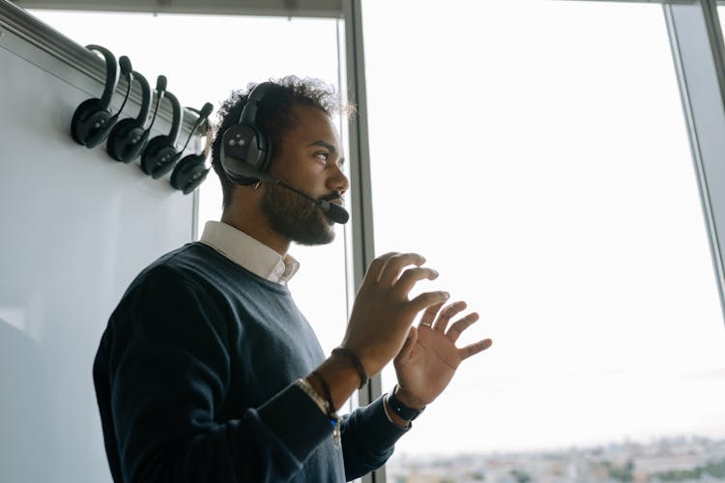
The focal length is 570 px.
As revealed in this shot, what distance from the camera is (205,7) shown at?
168 centimetres

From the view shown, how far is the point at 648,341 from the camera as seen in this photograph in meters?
1.55

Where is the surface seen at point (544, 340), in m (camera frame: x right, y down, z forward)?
(0.49, 0.27, 1.52)

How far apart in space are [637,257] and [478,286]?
0.48 metres

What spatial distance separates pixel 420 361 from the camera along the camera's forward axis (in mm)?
1040

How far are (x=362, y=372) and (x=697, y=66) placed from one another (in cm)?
164

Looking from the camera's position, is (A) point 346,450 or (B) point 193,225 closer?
(A) point 346,450

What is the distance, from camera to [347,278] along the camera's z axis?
150 cm

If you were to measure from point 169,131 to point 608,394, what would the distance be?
1.30 meters

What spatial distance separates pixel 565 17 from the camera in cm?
178

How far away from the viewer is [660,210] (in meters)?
1.66

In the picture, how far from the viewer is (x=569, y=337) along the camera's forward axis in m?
1.52

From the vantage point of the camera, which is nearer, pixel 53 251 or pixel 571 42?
pixel 53 251

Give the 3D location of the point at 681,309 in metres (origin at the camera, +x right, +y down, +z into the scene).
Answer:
(0.89, 0.19, 1.59)

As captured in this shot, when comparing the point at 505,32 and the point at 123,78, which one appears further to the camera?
the point at 505,32

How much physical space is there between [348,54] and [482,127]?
1.44 ft

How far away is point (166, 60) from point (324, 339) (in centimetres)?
93

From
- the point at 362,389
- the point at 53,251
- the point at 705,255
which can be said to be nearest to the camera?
the point at 53,251

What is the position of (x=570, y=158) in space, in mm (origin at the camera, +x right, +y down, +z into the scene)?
(609, -242, 1656)

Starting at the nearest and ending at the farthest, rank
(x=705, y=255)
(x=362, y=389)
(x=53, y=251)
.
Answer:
(x=53, y=251) < (x=362, y=389) < (x=705, y=255)

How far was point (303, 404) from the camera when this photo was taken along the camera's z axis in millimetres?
634

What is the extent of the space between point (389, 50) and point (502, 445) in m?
1.14

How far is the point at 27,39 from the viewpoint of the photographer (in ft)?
3.30
